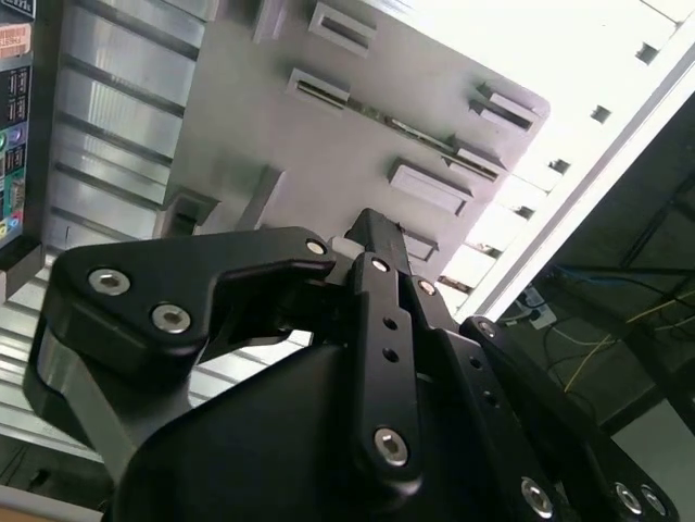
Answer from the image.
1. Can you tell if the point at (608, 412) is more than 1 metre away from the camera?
Yes
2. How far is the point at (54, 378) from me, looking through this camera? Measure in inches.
Around 3.1 inches
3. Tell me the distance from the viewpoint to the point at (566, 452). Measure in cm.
Around 9.4 centimetres
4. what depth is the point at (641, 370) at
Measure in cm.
Around 151.0 centimetres
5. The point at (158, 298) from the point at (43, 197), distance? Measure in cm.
Around 30.2 centimetres
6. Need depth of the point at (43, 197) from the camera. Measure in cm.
Around 30.8 centimetres
